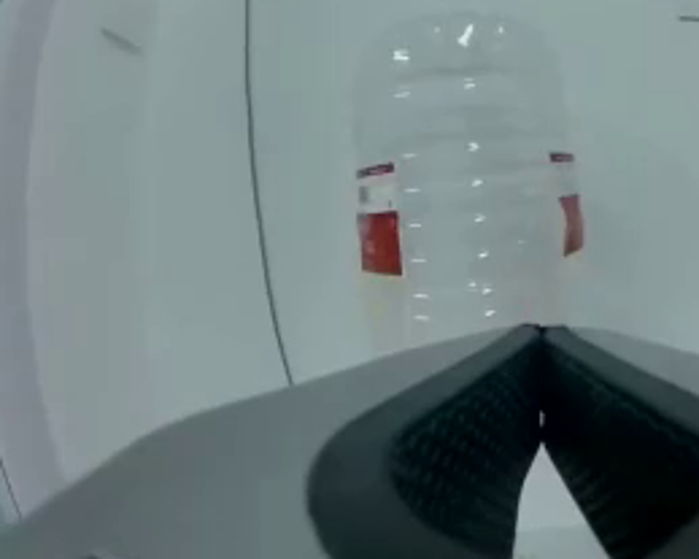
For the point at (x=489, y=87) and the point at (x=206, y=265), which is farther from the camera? point at (x=206, y=265)
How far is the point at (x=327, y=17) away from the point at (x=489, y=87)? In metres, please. 0.399
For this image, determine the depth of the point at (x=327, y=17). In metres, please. 0.579
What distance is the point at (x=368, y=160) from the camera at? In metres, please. 0.382
